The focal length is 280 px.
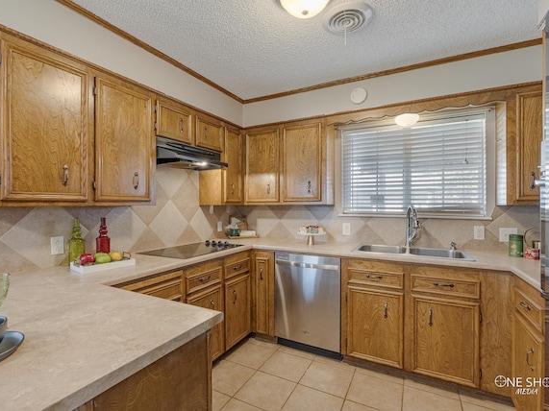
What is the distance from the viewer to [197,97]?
2.62m

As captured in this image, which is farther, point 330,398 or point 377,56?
point 377,56

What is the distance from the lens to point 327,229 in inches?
120

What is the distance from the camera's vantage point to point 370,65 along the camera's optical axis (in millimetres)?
2515

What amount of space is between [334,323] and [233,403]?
1005mm

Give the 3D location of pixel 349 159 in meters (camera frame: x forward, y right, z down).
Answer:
(3.01, 0.79, -0.48)

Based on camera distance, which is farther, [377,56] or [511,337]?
[377,56]

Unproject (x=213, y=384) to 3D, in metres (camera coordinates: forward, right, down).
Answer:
(2.07, -0.45, 1.33)

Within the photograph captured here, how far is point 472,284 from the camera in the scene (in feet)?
6.58

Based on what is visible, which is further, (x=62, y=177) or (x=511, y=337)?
(x=511, y=337)

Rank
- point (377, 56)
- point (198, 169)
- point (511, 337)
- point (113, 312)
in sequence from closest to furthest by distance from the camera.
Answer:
point (113, 312) < point (511, 337) < point (377, 56) < point (198, 169)

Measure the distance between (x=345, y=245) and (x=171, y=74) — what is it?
2203 millimetres

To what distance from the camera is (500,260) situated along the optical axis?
2.06m

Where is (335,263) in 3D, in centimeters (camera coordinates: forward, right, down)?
(240, 51, 49)

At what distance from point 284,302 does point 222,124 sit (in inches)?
74.0

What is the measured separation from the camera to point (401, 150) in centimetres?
278

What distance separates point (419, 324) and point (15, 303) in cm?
243

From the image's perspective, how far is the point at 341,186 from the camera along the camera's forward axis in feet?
9.90

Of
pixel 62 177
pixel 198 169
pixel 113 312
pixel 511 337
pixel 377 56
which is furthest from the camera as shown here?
pixel 198 169

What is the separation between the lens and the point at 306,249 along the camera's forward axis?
2.55 meters

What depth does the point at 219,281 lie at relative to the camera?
92.9 inches

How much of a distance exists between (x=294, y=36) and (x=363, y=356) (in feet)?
8.31

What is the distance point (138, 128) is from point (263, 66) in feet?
4.00
